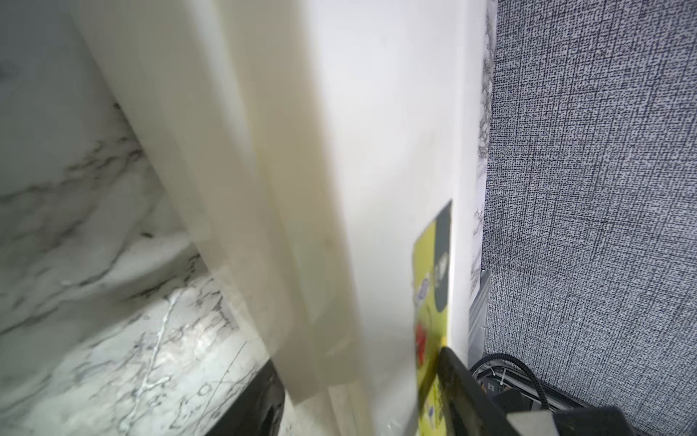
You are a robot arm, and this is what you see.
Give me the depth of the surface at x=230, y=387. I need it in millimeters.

116

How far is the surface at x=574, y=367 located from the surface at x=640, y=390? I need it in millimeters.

96

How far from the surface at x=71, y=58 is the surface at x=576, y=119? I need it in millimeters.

523

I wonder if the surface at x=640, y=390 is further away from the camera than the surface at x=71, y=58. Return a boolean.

true

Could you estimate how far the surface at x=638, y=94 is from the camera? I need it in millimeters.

323

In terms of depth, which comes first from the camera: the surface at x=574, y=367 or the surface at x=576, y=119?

surface at x=576, y=119

